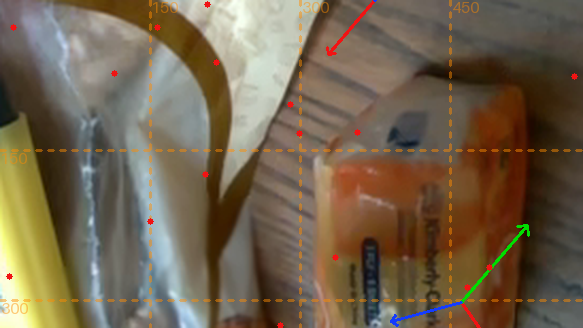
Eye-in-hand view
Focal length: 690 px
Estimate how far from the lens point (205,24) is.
13.7 centimetres.

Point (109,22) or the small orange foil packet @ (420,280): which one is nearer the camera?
The small orange foil packet @ (420,280).

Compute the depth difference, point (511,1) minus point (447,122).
2.0 centimetres.

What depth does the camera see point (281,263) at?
17.8 centimetres.

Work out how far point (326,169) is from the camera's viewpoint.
10.2 centimetres.

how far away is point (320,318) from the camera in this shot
11.1 centimetres.

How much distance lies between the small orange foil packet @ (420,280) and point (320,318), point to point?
2.0 centimetres.

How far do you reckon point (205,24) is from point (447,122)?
5.3 centimetres.

